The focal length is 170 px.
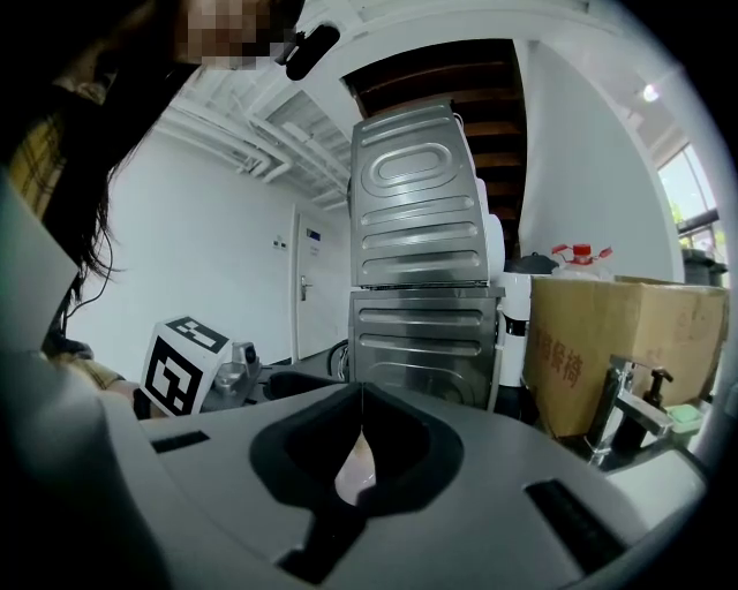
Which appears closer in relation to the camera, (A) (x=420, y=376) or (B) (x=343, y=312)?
(A) (x=420, y=376)

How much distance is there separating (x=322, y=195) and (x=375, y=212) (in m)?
2.06

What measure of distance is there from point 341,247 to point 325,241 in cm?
40.6

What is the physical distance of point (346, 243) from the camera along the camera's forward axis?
9.887ft

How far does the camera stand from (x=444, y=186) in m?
0.48

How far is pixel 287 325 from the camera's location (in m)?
1.96

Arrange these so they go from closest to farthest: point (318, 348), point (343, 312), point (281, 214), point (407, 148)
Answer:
point (407, 148)
point (281, 214)
point (318, 348)
point (343, 312)

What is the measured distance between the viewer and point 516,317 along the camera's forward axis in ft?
2.80

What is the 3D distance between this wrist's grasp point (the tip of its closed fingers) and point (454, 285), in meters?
0.48

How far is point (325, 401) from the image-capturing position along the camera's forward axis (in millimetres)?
85

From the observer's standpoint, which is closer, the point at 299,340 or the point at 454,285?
the point at 454,285

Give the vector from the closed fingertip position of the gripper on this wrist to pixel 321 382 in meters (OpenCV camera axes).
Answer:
(-0.044, 0.043, 0.080)

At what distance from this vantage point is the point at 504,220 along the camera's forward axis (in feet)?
4.64

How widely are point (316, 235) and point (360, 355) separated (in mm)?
2171

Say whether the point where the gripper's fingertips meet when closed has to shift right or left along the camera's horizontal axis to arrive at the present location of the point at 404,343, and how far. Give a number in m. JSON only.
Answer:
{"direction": "right", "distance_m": 0.134}

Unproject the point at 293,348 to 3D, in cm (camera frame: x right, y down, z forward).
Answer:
(-88.7, 61.8, 201.0)

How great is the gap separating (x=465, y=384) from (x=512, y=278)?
0.81 metres

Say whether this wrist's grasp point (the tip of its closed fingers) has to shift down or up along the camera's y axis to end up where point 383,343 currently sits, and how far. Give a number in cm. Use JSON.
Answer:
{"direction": "down", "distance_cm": 10.6}

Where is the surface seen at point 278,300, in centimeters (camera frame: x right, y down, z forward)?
(-98.6, 2.1, 185.2)

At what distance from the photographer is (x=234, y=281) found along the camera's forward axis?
4.626 feet

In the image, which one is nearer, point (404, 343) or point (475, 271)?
point (475, 271)

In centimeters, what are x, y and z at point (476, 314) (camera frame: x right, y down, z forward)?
(32.3, 4.6, 45.6)

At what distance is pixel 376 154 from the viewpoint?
584mm

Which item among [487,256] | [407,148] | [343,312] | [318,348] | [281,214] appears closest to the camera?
[487,256]

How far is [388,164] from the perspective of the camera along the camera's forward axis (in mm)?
565

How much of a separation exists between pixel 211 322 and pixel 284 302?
82.6 cm

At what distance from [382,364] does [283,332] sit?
1672 millimetres
